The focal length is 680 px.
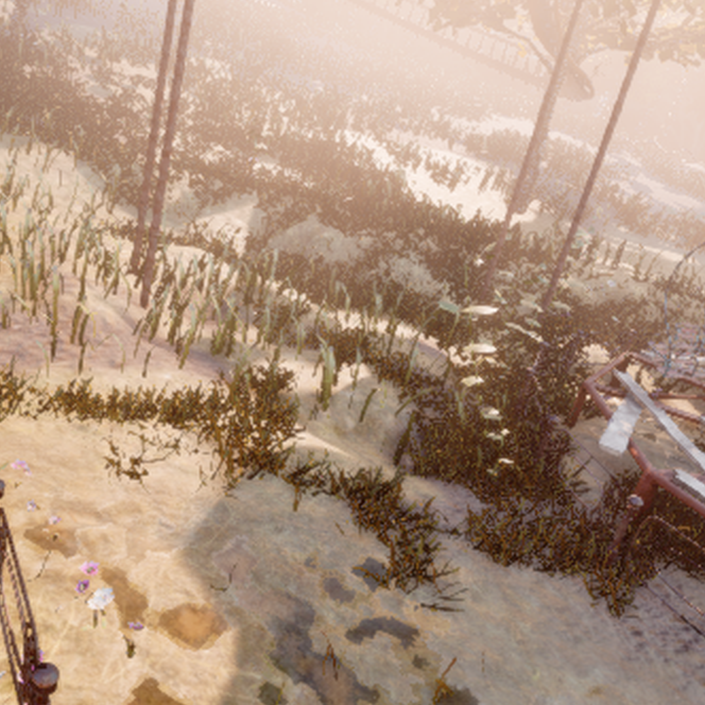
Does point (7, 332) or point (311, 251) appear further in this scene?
point (311, 251)

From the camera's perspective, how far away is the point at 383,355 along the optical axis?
45.3ft

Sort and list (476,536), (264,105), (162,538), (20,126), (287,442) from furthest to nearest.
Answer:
(264,105) > (20,126) > (287,442) > (476,536) > (162,538)

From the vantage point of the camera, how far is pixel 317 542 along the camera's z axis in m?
7.60

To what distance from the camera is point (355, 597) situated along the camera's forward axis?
6.97 m

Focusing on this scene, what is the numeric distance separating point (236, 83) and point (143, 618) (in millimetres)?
32519

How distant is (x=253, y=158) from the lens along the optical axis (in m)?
24.1

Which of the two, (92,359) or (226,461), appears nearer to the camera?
(226,461)

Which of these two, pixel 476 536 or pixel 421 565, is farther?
pixel 476 536

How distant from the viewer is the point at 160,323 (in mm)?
12075

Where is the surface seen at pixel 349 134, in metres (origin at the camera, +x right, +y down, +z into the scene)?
(-0.33, -11.26, 35.04)

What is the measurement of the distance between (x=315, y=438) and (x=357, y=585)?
9.84ft

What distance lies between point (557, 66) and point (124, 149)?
12.9 metres

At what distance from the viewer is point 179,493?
7.68 meters

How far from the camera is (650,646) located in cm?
766

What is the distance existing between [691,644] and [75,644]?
6.33m

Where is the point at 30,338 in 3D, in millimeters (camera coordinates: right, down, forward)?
(-5091, -215, 10097)

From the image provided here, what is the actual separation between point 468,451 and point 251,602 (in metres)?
4.62

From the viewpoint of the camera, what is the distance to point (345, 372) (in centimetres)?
1256

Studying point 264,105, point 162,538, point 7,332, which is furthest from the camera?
point 264,105

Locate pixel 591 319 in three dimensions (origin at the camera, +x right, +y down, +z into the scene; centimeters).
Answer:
(665, -98, 2065)

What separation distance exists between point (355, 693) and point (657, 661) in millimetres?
3395

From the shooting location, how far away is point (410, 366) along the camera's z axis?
12.1 m
